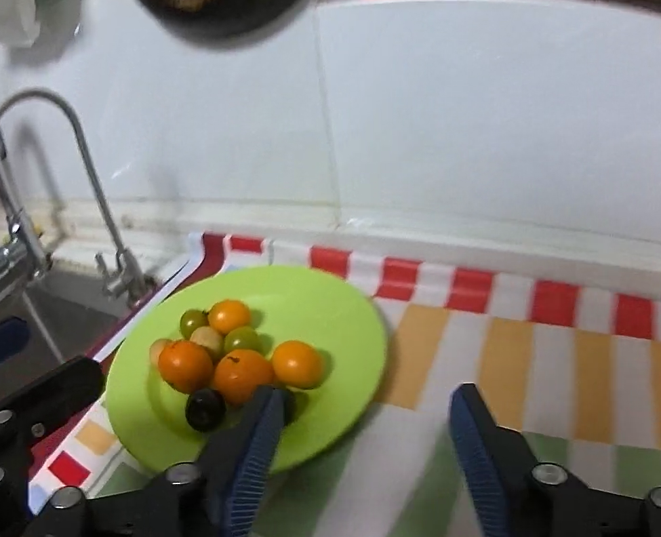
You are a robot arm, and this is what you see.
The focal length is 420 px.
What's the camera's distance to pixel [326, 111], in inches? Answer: 13.2 inches
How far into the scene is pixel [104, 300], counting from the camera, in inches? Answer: 17.7 inches
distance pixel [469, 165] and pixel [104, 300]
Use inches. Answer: 16.6 inches
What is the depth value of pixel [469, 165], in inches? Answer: 12.3 inches
